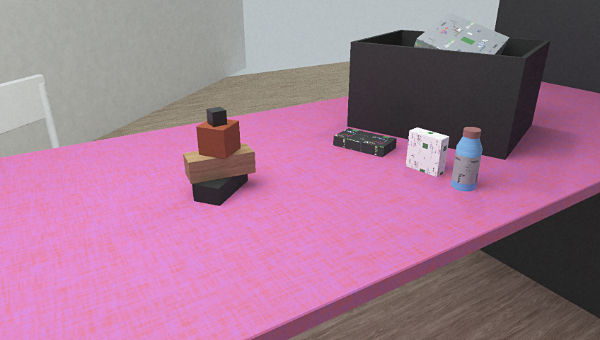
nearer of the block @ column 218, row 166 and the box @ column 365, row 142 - the block
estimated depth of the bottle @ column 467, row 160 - 80.9 centimeters
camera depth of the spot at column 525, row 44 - 113.0 centimeters
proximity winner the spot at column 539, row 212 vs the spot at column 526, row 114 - the spot at column 539, row 212
